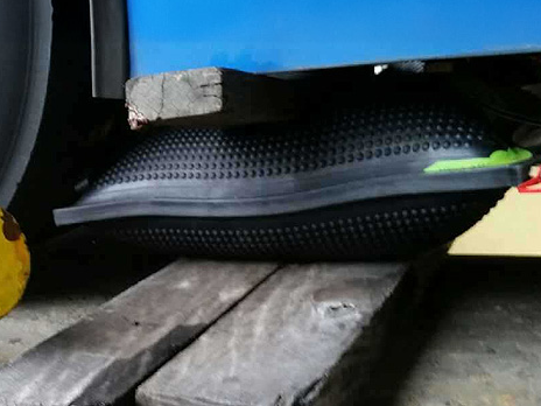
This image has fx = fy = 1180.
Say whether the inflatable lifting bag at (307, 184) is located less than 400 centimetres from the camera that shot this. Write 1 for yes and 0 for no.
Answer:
1
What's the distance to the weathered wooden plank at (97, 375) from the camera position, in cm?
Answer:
About 130.6 centimetres from the camera.
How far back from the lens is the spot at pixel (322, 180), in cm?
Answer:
I'd estimate 157.4 centimetres.
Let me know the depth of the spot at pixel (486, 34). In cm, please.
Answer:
Estimated at 142.3 centimetres.
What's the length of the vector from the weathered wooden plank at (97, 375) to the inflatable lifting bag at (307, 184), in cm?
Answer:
My estimate is 44.5 centimetres.
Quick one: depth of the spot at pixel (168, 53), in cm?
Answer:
160.8 centimetres, roughly.
